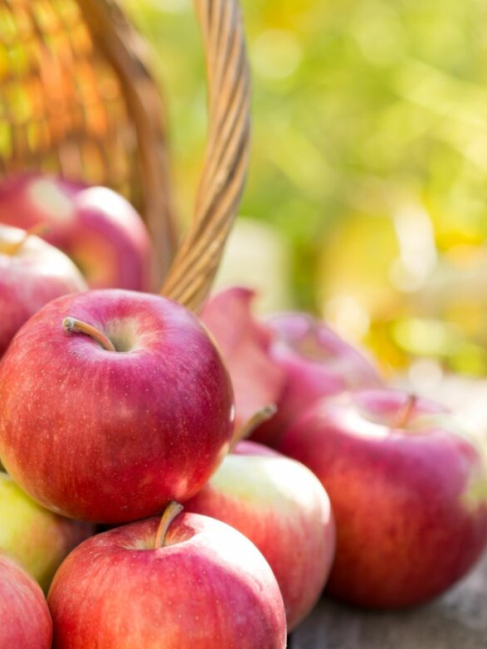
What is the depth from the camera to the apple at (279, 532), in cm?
86.1
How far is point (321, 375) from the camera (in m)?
1.00
